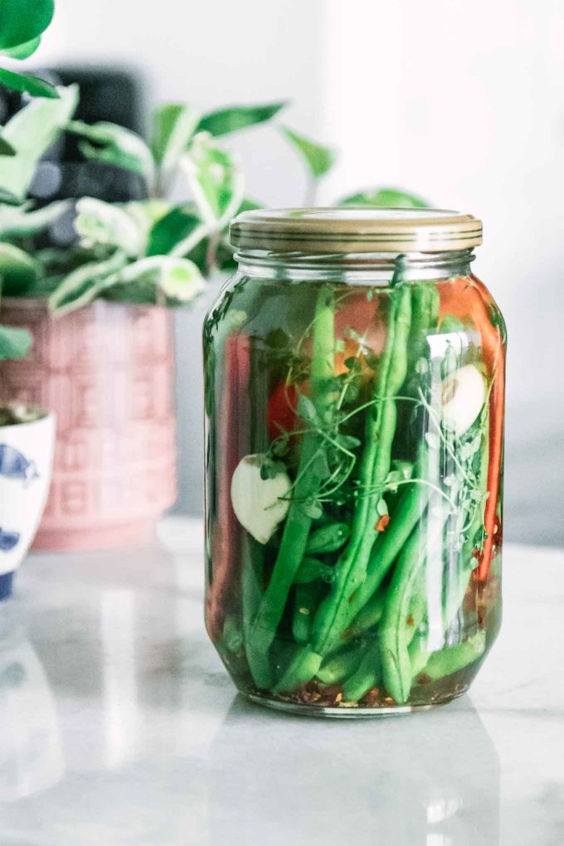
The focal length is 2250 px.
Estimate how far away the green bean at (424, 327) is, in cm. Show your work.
Edges: (419, 282), (415, 369)
Real size ≈ 2.8 cm
Size in the image = √((419 − 415)² + (369 − 282)²) = 87 px
Distance = focal length × real size / size in the image = 2250 × 2.8 / 87 = 72.4 cm
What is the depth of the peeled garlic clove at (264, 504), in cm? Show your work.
Edges: (260, 454), (260, 544)
Real size ≈ 3.0 cm
Size in the image = 544 − 454 = 90 px
Distance = focal length × real size / size in the image = 2250 × 3.0 / 90 = 75.0 cm
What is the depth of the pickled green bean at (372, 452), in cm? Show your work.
Edges: (409, 287), (321, 656)
Real size ≈ 12.3 cm
Size in the image = √((409 − 321)² + (656 − 287)²) = 379 px
Distance = focal length × real size / size in the image = 2250 × 12.3 / 379 = 73.0 cm
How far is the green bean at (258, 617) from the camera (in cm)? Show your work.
Edges: (256, 545), (260, 690)
Real size ≈ 4.8 cm
Size in the image = √((260 − 256)² + (690 − 545)²) = 145 px
Distance = focal length × real size / size in the image = 2250 × 4.8 / 145 = 74.5 cm
